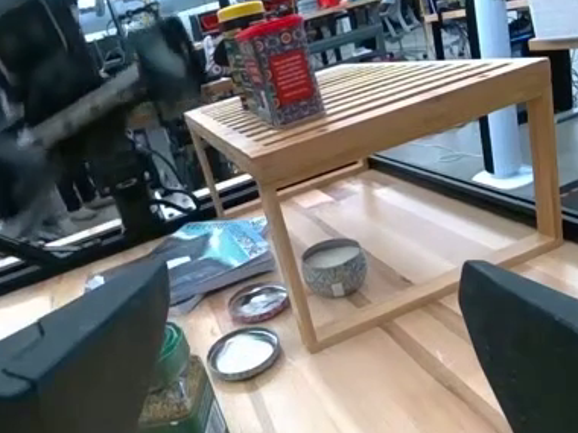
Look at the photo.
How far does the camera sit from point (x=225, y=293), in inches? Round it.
21 inches
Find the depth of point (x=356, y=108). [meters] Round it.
0.40 meters
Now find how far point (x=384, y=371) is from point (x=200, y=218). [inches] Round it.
19 inches
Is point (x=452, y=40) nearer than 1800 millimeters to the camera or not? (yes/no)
No
